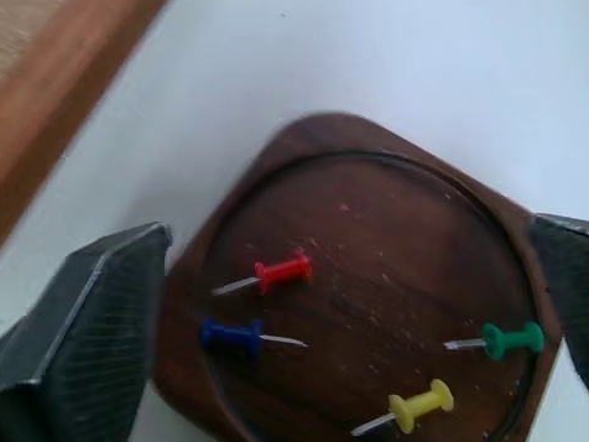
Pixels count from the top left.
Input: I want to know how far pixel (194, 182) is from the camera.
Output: 14.6cm
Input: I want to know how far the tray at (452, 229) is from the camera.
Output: 14.5cm
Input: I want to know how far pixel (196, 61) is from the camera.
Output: 16.2cm
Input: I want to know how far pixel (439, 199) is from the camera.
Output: 14.8cm
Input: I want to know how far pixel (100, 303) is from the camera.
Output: 6.8cm
